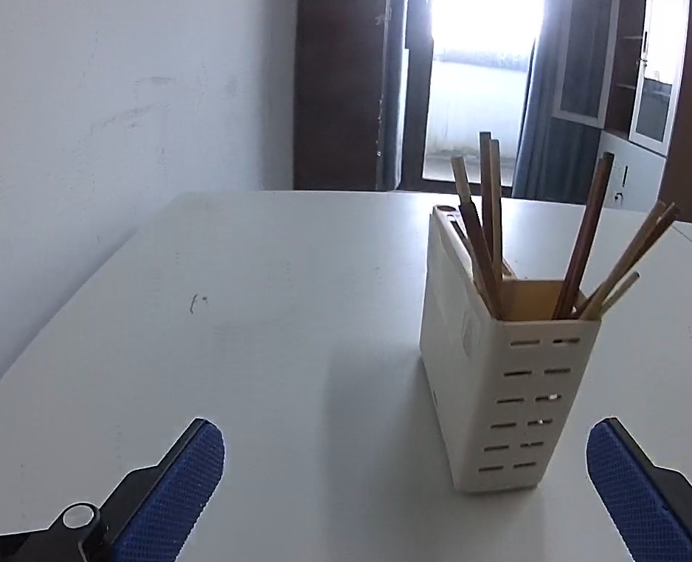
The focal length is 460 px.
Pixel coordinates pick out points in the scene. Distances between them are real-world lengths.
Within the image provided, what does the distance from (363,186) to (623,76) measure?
181.4 centimetres

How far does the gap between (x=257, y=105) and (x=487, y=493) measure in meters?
1.59

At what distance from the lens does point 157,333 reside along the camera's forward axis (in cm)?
51.8

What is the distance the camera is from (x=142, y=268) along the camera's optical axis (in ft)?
2.21

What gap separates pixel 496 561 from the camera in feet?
0.87

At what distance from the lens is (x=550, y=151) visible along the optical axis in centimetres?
289.5

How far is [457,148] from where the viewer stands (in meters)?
3.27

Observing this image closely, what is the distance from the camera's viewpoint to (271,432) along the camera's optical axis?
1.270 ft

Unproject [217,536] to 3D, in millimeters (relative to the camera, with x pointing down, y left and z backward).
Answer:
(187, 102, -290)

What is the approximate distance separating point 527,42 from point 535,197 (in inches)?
46.00

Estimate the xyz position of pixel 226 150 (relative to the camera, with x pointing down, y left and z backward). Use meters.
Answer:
(-0.405, 0.381, -1.345)

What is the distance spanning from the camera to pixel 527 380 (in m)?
0.27

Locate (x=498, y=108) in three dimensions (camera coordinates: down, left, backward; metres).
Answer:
(-1.293, -1.094, -3.048)

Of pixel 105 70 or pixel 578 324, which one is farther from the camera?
pixel 105 70

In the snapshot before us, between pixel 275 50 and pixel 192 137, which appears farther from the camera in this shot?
pixel 275 50

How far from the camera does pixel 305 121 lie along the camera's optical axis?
2242mm

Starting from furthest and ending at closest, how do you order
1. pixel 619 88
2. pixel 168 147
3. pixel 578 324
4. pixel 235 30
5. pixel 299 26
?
1. pixel 619 88
2. pixel 299 26
3. pixel 235 30
4. pixel 168 147
5. pixel 578 324

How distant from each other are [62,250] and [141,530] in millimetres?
712

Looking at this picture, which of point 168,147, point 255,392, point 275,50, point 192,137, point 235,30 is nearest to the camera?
point 255,392

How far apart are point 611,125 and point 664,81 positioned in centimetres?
67.2

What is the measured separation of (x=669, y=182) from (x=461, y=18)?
6.056ft

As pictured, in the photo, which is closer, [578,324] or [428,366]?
[578,324]

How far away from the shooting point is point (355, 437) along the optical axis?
0.38m
